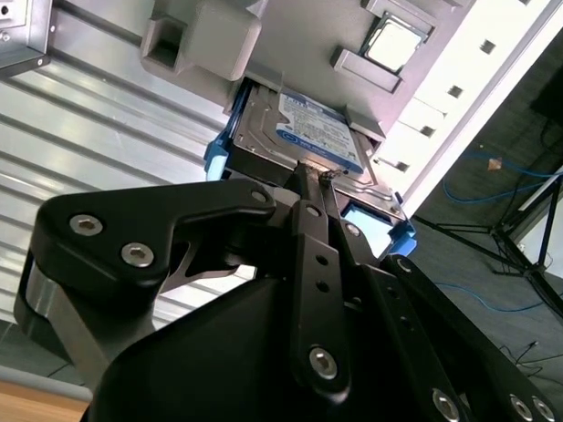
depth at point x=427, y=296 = 10.7 cm.
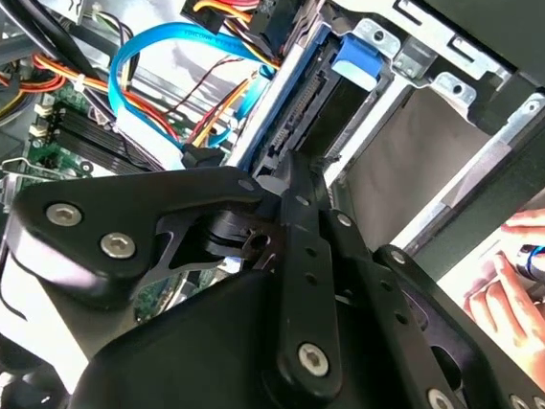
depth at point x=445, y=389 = 7.0 cm.
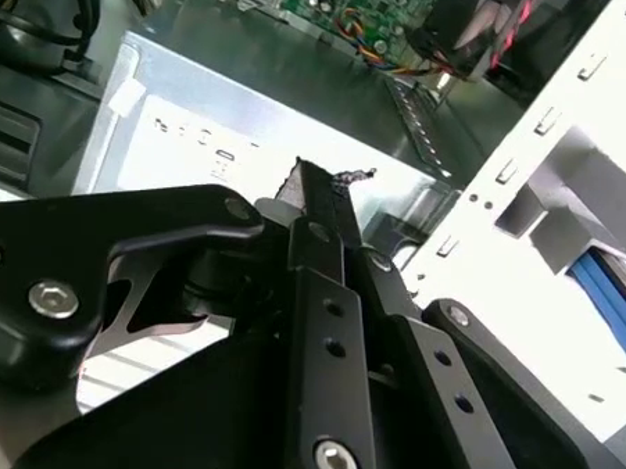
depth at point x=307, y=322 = 8.6 cm.
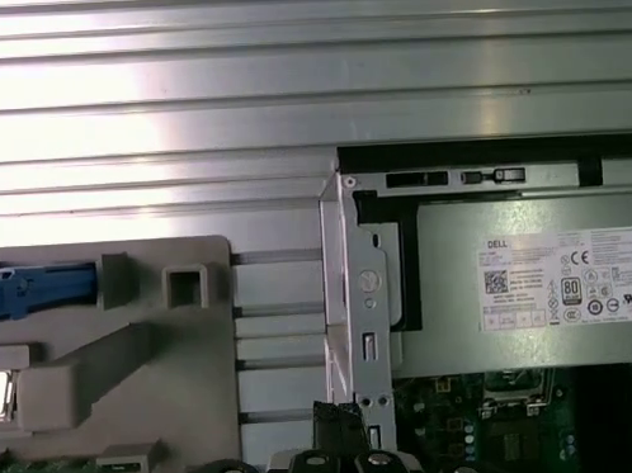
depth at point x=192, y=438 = 36.4 cm.
